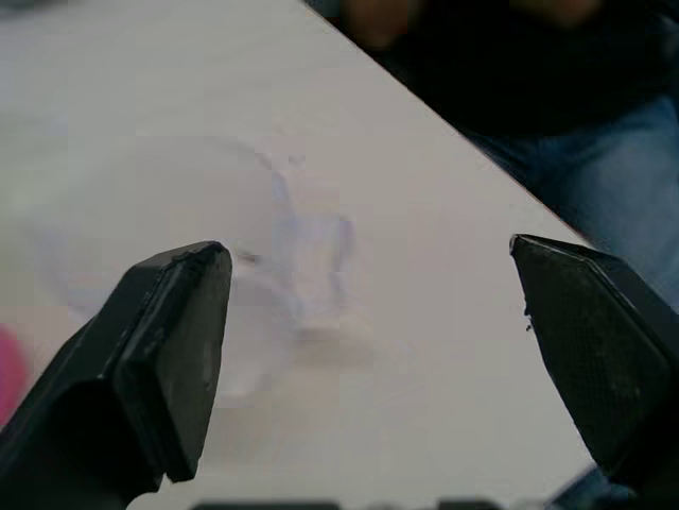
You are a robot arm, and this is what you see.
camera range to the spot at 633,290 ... 7 centimeters
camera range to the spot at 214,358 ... 8 centimeters
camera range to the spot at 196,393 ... 7 centimeters
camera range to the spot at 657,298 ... 7 centimeters
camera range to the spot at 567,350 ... 8 centimeters
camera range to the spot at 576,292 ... 7 centimeters
